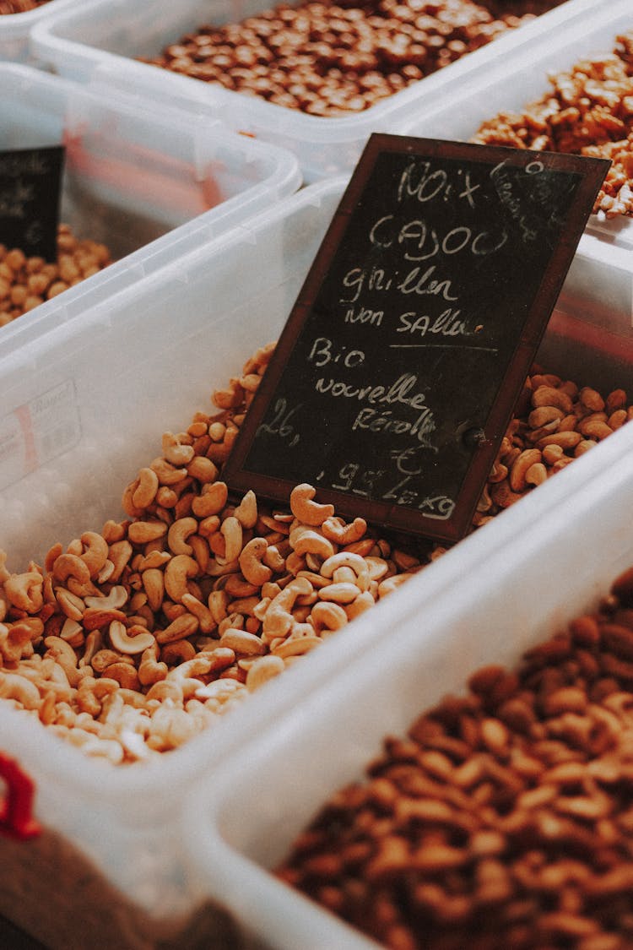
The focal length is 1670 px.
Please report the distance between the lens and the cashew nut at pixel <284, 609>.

71.4 cm

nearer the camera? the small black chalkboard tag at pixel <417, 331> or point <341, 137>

the small black chalkboard tag at pixel <417, 331>

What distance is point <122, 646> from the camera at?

73.4 cm

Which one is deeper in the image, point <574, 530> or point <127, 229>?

point <127, 229>

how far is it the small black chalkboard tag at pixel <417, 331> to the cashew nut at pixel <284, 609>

15.6 cm

